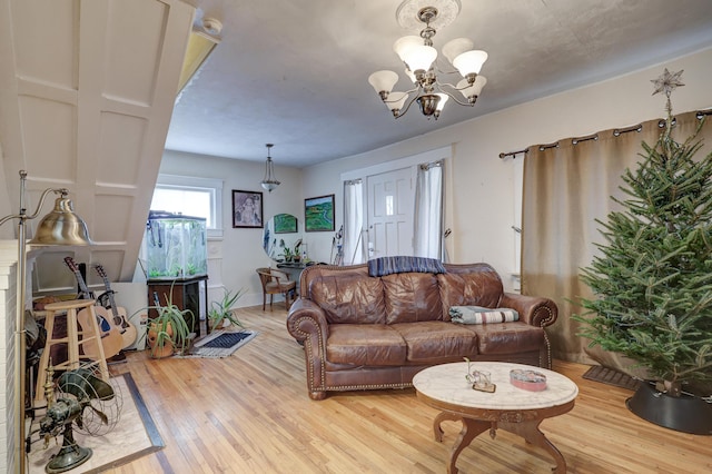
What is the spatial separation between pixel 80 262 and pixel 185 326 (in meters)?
1.15

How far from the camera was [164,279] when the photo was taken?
12.7 feet

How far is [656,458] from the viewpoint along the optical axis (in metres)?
1.79

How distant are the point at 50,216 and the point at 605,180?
387 centimetres

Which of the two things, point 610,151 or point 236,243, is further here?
point 236,243

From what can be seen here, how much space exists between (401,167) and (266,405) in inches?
135

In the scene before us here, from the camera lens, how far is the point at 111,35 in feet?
6.11

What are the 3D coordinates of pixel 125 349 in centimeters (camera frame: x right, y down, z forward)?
(-247, 121, 367)

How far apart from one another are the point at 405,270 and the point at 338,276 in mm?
674

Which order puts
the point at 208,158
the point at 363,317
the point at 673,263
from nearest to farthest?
the point at 673,263, the point at 363,317, the point at 208,158

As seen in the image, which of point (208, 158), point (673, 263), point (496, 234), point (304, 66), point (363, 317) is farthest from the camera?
point (208, 158)

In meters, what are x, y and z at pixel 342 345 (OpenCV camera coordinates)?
(-0.10, 0.80, 2.52)

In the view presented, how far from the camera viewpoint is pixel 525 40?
2.37 meters

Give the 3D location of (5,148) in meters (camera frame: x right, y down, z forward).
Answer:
(-2.13, -0.54, 2.08)

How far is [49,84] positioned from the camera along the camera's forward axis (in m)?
1.94

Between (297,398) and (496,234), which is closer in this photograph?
(297,398)

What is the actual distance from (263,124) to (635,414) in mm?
4158

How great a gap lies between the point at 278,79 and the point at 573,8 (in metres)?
2.11

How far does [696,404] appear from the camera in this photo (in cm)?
208

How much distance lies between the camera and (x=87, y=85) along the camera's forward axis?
2.01m

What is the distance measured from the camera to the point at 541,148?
3348 mm

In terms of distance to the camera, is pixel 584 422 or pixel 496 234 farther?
pixel 496 234

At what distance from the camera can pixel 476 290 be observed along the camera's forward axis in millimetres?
3322
